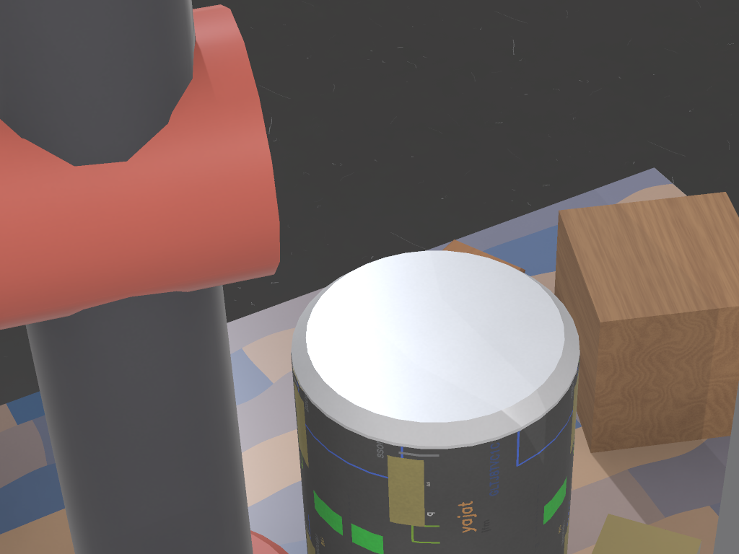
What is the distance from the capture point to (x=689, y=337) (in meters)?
0.521

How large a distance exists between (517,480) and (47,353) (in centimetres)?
12.3

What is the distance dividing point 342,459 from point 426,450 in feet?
0.083

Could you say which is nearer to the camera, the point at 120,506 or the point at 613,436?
the point at 120,506

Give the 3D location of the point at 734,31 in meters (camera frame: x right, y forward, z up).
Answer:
(0.501, 2.321, 0.338)

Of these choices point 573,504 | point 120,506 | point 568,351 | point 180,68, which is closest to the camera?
point 180,68

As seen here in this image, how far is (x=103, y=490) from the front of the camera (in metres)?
0.395

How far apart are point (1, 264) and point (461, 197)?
68.09 inches

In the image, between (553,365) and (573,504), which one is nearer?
(553,365)

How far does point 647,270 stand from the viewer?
530 millimetres

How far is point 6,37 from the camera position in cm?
31.3

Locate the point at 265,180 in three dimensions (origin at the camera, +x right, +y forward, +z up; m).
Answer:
(-0.021, 0.341, 0.019)

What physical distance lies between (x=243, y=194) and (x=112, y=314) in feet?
0.138

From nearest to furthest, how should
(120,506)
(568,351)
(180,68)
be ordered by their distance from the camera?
(180,68), (120,506), (568,351)

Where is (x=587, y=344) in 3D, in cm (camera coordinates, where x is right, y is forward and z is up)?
(6.9, 53.4, -2.1)

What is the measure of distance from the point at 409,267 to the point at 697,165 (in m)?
1.687

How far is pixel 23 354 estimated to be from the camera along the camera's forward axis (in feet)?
6.089

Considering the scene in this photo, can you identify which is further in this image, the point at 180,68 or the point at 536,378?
the point at 536,378

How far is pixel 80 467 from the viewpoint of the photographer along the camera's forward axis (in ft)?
1.289

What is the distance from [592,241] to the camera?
0.542m

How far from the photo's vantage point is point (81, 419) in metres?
0.381

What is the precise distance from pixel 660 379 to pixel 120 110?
0.844ft

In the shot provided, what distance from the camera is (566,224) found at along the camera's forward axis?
21.63 inches
